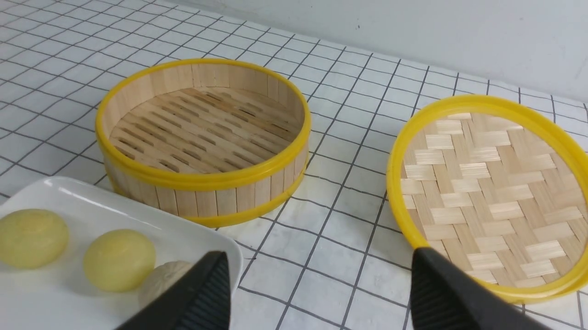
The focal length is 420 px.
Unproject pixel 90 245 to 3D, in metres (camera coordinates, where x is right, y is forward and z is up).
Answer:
(-0.174, 0.344, -0.060)

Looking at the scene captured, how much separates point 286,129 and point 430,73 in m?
0.313

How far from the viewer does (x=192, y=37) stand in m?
0.721

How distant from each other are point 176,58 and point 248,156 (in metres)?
0.301

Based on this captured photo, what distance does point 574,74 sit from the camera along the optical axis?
62.0 centimetres

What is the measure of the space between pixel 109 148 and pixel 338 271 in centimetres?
24.2

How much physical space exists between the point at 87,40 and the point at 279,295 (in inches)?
22.40

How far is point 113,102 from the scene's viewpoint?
18.07 inches

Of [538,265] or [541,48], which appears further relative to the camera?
[541,48]

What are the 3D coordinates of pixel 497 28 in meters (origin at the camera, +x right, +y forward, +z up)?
(0.290, 0.626, 0.216)

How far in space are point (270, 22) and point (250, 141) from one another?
383mm

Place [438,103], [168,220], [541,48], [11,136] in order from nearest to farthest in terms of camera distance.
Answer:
1. [168,220]
2. [438,103]
3. [11,136]
4. [541,48]

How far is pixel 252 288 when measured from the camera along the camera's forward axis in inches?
14.37

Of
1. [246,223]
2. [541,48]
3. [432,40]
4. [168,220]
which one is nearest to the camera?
[168,220]

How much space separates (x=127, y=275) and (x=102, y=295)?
3.3 centimetres

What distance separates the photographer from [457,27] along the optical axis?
0.648 meters

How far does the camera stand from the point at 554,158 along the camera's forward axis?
0.446 metres

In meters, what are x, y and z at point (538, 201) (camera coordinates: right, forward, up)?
(0.242, 0.431, -0.030)

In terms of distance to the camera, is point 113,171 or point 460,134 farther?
point 460,134

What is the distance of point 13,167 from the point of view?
17.95 inches

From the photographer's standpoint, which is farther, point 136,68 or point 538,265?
point 136,68

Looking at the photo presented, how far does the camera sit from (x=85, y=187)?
410mm

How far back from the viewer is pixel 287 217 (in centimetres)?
42.9
